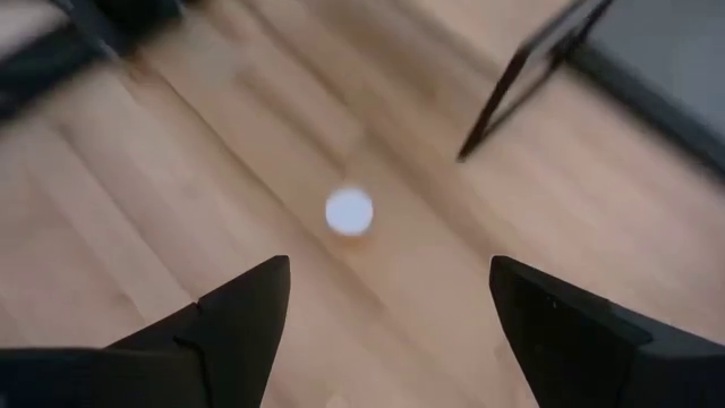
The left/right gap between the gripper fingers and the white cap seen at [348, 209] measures 2.2 centimeters to the left.
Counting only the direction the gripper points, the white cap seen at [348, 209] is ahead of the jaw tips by 22.5 centimeters.
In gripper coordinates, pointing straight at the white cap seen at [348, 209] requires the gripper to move down.
